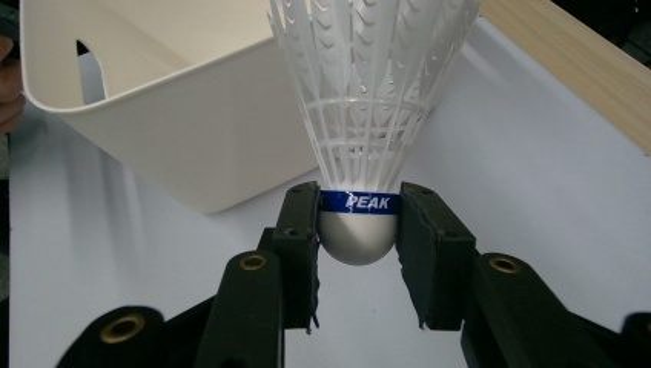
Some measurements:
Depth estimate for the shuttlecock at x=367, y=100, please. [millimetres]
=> I'd say 73 millimetres.
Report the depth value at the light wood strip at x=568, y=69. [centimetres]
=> I'd say 33.1 centimetres.
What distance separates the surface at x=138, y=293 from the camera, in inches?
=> Depth: 10.3 inches.
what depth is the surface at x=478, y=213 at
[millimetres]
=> 254 millimetres or so.
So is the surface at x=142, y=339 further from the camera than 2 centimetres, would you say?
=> Yes
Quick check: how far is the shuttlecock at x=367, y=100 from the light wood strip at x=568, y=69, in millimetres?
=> They're about 361 millimetres apart.
